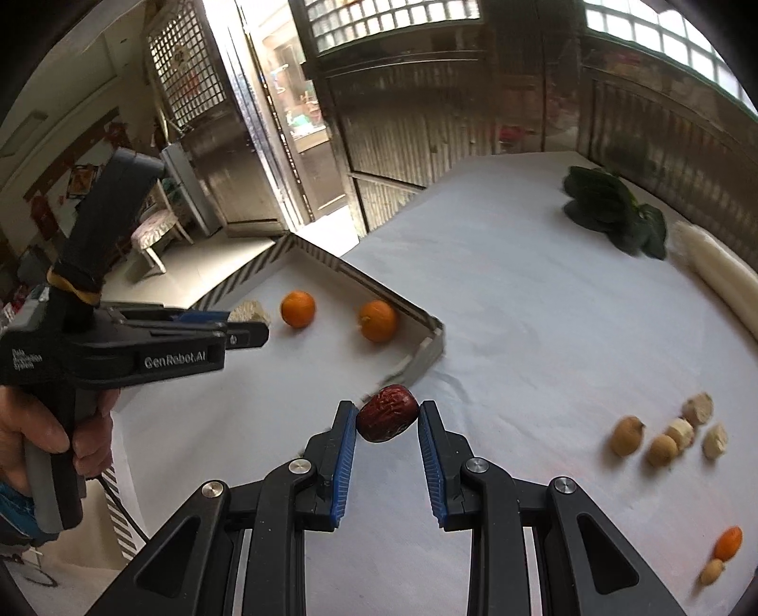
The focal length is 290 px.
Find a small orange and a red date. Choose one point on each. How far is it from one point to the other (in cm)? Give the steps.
Small orange: pixel (298, 306), depth: about 25.1 cm
Red date: pixel (391, 411), depth: about 11.4 cm
Difference across the image: about 9.5 cm
Depth difference = 25.1 - 11.4 = 13.7 cm
Total distance = sqrt(difference across the image^2 + depth difference^2) = sqrt(9.5^2 + 13.7^2) = 16.7 cm
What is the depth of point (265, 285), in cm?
31.7
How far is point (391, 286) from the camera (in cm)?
28.1
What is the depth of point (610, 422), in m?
0.159
